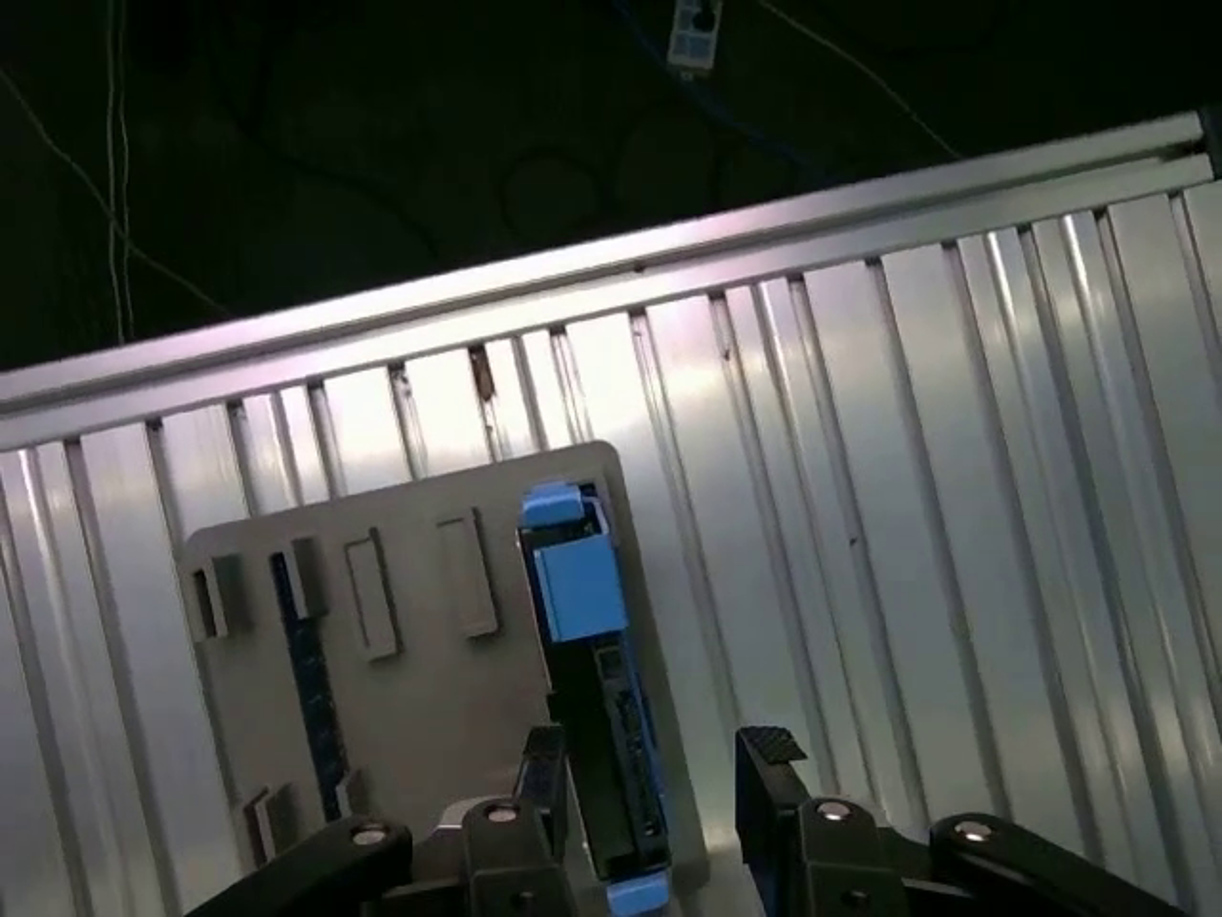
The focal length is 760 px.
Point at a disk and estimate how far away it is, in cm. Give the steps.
Pixel: (589, 660)
Edge pixels: (548, 697), (638, 679)
Size in pixels = √((638 − 548)² + (697 − 679)²) = 92 px
True size ≈ 2.6 cm
Distance = focal length × true size ÷ size in pixels = 760 × 2.6 ÷ 92 = 21.5 cm
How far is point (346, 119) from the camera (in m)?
1.203
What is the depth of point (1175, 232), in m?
0.380
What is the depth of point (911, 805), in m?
0.368
